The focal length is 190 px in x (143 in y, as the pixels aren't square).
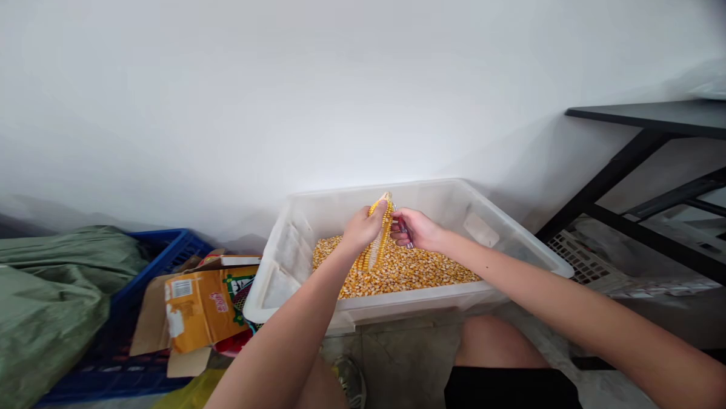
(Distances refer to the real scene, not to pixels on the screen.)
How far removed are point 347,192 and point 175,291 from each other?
49.5 cm

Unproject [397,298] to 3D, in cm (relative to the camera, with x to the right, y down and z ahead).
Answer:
(5.0, 17.9, 27.0)

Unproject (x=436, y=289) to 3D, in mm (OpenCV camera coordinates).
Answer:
(108, 166, 273)

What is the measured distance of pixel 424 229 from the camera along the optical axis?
1.028ft

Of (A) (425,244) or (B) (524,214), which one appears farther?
(B) (524,214)

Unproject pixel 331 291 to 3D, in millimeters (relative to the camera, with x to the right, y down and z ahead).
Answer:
(-40, 148, 243)

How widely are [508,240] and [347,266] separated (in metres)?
0.34

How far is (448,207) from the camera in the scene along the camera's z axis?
1.927 feet

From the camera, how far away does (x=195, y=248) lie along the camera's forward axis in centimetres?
69.3

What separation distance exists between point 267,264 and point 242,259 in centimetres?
28.2

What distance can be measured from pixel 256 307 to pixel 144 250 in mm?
654

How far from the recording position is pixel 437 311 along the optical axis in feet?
1.42

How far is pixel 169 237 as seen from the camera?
724 millimetres

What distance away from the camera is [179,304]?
43.2cm

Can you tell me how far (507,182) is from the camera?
61.2cm

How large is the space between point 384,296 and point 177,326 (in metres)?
0.45

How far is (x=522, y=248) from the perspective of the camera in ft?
1.14

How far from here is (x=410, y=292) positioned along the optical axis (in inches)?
10.79

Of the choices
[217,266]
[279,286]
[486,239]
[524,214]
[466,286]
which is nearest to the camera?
[466,286]

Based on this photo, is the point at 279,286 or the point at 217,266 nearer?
the point at 279,286

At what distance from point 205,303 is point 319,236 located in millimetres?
352

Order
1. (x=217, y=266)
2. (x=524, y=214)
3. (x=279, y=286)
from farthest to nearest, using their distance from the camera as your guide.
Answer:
(x=524, y=214) > (x=217, y=266) > (x=279, y=286)
